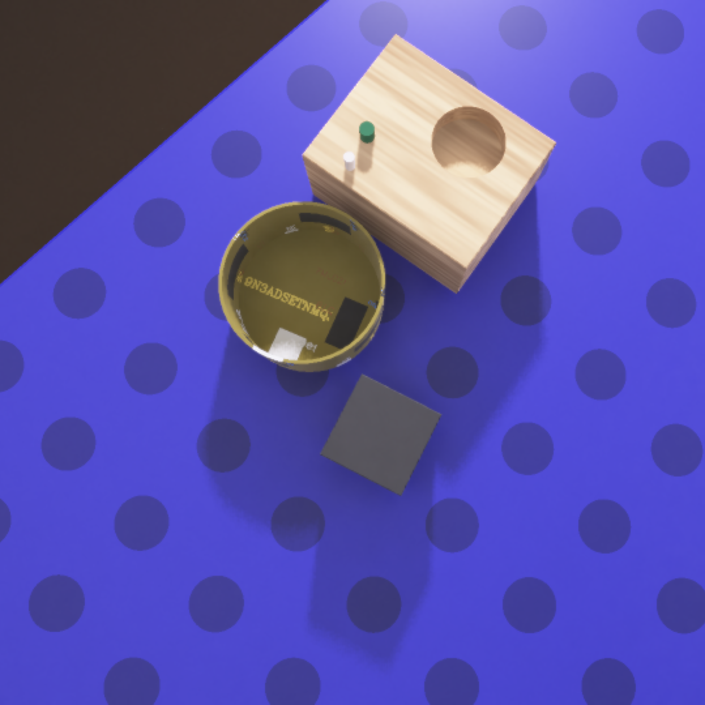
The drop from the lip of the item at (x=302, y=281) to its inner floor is 31 mm.
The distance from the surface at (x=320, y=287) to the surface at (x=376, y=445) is 80 mm.
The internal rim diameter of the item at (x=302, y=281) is 63 mm.
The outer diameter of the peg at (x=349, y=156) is 4 mm.
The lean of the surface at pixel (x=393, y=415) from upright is 90 deg.
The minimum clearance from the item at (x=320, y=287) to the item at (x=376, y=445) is 11 mm.
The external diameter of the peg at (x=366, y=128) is 6 mm.
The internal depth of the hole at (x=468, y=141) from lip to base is 12 mm.
